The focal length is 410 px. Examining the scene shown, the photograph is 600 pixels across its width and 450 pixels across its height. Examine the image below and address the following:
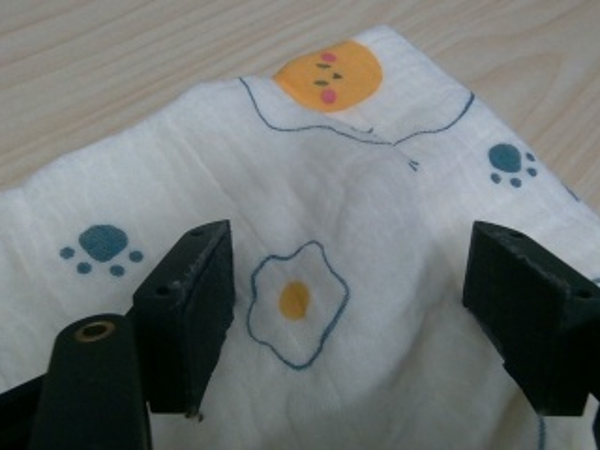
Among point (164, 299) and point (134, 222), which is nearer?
point (164, 299)

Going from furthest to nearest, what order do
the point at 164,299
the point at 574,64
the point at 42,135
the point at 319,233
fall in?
the point at 574,64
the point at 42,135
the point at 319,233
the point at 164,299

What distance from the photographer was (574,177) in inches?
5.20

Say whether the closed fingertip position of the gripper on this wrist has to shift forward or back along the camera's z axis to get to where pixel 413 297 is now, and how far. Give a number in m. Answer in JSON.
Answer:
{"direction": "back", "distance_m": 0.026}

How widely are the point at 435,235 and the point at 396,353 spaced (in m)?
0.030

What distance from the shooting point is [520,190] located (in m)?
0.102

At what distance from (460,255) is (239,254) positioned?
0.171 feet

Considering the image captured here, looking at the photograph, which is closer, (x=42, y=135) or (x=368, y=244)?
(x=368, y=244)

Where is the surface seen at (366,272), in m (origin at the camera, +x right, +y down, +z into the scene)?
(0.016, 0.011, 0.097)

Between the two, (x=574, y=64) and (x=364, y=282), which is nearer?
(x=364, y=282)

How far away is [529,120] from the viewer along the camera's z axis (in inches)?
5.55

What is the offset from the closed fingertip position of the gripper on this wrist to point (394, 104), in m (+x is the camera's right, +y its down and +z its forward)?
(0.017, -0.046, 0.016)

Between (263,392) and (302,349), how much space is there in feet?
0.038

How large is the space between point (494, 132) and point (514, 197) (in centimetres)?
3.1

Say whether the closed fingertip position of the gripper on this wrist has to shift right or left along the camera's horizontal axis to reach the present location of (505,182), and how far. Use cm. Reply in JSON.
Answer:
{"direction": "right", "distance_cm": 3.9}

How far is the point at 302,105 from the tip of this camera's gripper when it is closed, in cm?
4.7

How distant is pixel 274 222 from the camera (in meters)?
0.095

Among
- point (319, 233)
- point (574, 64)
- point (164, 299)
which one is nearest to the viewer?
point (164, 299)

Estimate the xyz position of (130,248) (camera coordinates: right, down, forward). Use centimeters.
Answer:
(-3.8, 0.5, 9.3)

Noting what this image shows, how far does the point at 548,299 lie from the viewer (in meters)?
0.067

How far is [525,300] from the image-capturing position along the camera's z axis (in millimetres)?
73

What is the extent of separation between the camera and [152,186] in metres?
0.099

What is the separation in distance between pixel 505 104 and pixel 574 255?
72 mm

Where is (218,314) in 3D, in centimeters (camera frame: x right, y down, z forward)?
(-1.6, 1.8, 8.1)

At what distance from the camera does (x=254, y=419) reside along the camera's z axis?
3.18 inches

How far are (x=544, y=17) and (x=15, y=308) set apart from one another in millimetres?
206

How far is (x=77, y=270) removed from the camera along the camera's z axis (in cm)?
9.1
